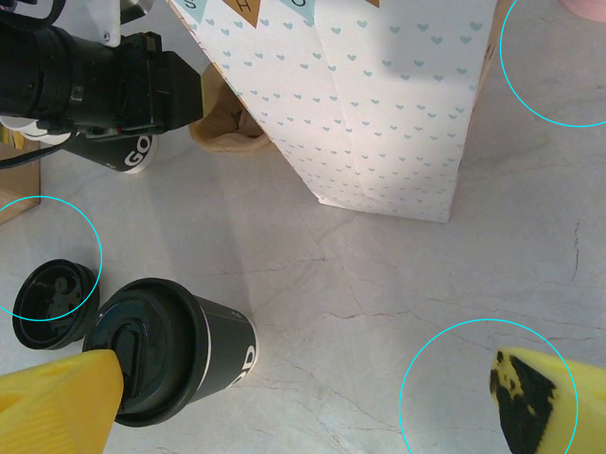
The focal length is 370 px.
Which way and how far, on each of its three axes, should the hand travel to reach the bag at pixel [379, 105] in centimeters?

right by 3.3cm, up by 4.9cm, forward by 10.2cm

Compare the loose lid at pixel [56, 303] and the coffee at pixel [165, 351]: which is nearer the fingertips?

the coffee

